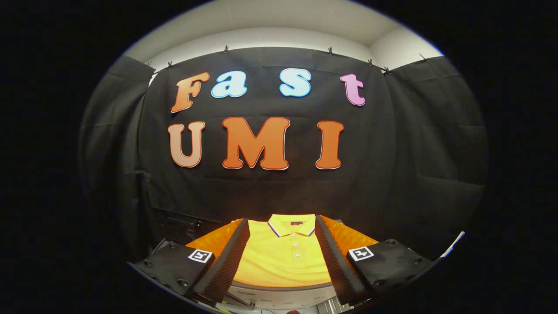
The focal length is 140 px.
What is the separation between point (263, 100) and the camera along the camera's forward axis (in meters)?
0.778

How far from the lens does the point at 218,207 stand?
80.3 centimetres

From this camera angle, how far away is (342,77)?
0.824m

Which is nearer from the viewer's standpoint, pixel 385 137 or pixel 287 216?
pixel 287 216

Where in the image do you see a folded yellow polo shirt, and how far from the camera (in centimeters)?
(283, 261), 26.4 centimeters

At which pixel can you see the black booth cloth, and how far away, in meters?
(392, 174), 0.890 meters

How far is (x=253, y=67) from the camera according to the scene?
2.509ft

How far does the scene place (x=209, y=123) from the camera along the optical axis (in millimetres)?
753

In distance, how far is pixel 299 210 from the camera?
84.8cm

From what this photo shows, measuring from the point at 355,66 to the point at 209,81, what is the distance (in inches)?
46.61

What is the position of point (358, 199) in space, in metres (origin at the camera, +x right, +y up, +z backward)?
(0.539, -0.301, -0.888)

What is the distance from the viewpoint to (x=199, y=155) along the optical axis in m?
0.763

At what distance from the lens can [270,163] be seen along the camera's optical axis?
2.627ft

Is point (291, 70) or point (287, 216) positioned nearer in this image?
point (287, 216)

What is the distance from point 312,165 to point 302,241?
1.823 feet

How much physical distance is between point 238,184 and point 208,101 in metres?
0.635

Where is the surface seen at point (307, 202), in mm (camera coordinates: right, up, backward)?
(150, -281, -849)

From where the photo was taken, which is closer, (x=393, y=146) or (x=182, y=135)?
(x=182, y=135)

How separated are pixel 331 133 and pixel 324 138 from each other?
0.056 metres
